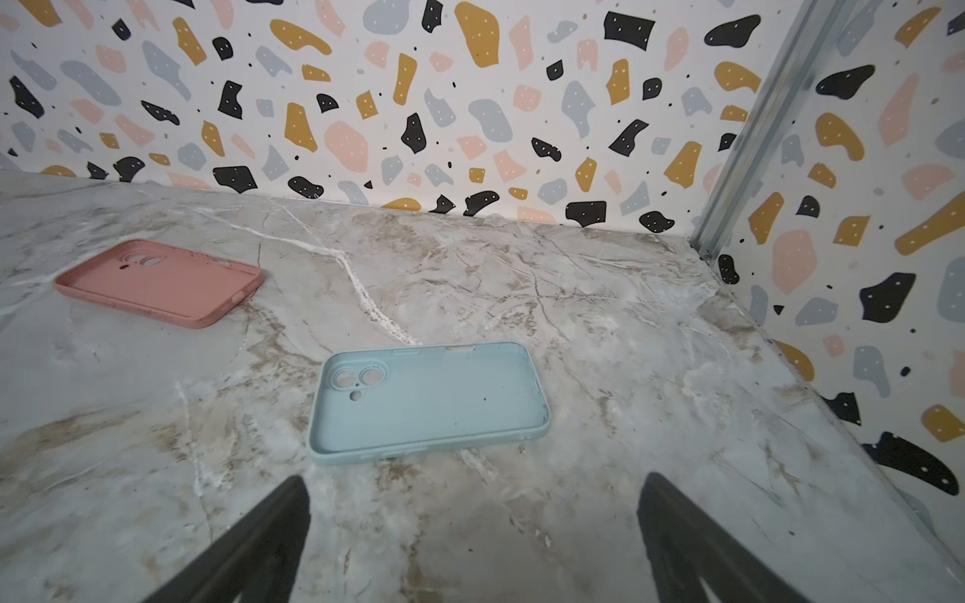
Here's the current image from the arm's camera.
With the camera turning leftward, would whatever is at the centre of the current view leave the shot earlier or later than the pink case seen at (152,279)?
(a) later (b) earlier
(b)
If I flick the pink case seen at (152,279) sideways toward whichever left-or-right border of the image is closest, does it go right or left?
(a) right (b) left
(b)
